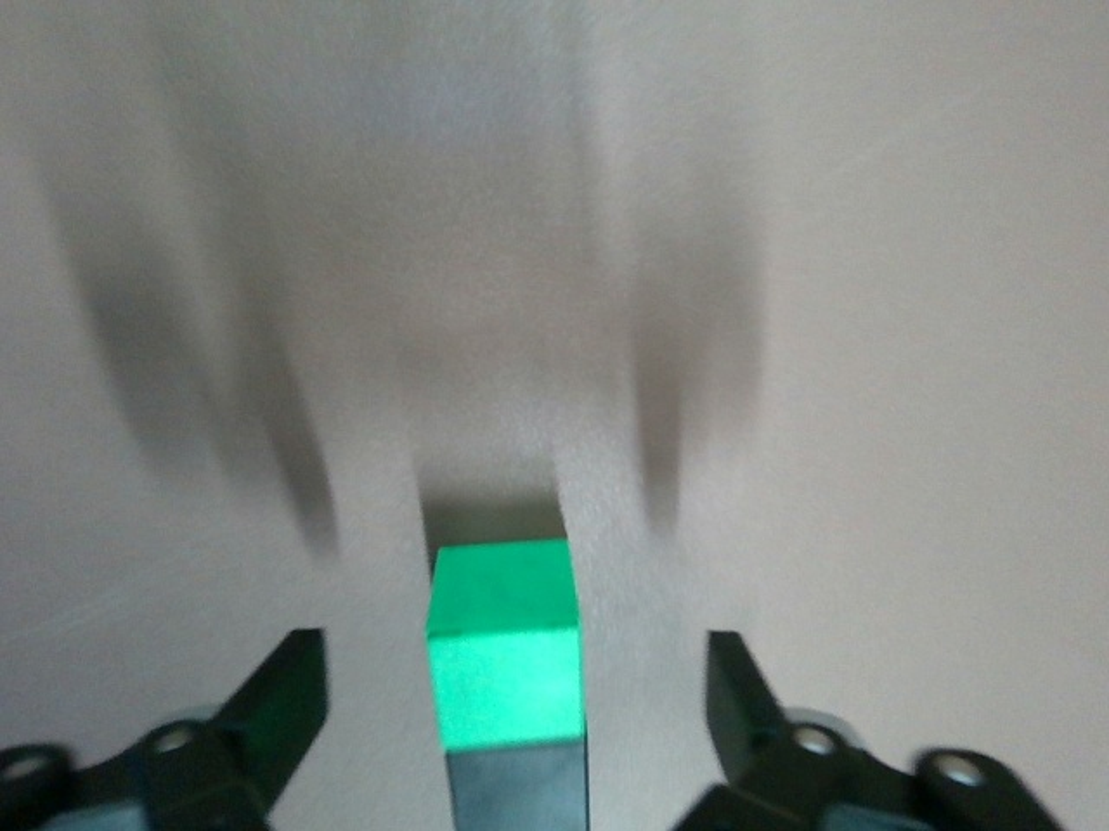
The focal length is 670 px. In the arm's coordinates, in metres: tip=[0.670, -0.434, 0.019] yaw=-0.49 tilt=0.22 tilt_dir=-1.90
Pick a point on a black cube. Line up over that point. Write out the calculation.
Black cube: pixel (515, 786)
Going straight down, the gripper lands at: (517, 676)
Error right in the image ≈ -0.001 m
Error up in the image ≈ -0.023 m
Image right, in the arm's axes = (cos(yaw), sin(yaw)) = (cos(-0.49), sin(-0.49)) = (0.882, -0.471)
Image up, in the arm's axes = (-sin(yaw), cos(yaw)) = (0.471, 0.882)
Move = error right × image right + error up × image up = -0.001 × (0.882, -0.471) + (-0.023) × (0.471, 0.882) = (-0.012, -0.020) m
Target = tip + move = (0.670, -0.434) + (-0.012, -0.020) = (0.658, -0.454) m
Length of the move = √((-0.012)² + (-0.020)²) = 0.023 m
Lined up to begin with (within 0.02 m)? 0.023 ≥ 0.02, so no
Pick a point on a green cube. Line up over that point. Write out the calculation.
Green cube: pixel (501, 662)
Going straight down, the gripper lands at: (517, 676)
Error right in the image ≈ -0.002 m
Error up in the image ≈ 0.017 m
Image right, in the arm's axes = (cos(yaw), sin(yaw)) = (cos(-0.49), sin(-0.49)) = (0.882, -0.471)
Image up, in the arm's axes = (-sin(yaw), cos(yaw)) = (0.471, 0.882)
Move = error right × image right + error up × image up = -0.002 × (0.882, -0.471) + 0.017 × (0.471, 0.882) = (0.006, 0.016) m
Target = tip + move = (0.670, -0.434) + (0.006, 0.016) = (0.676, -0.418) m
Length of the move = √(0.006² + 0.016²) = 0.017 m
Lined up to begin with (within 0.02 m)? 0.017 < 0.02, so yes
